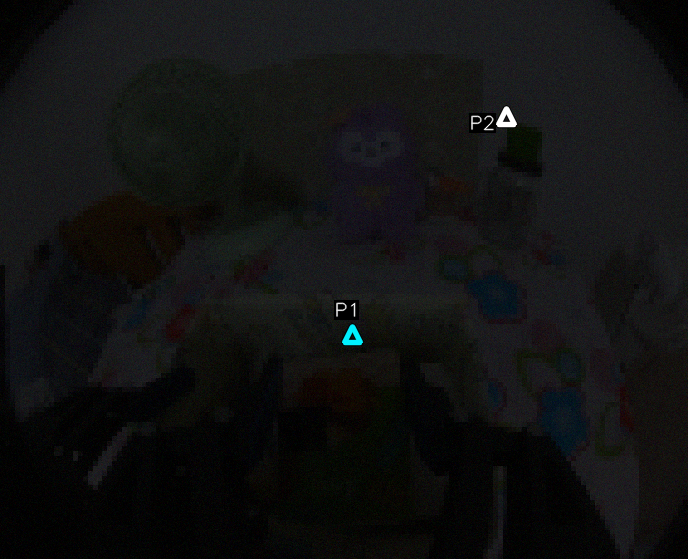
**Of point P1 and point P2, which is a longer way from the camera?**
Point P2 is farther.

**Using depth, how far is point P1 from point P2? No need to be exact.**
Best guess: 44 cm.

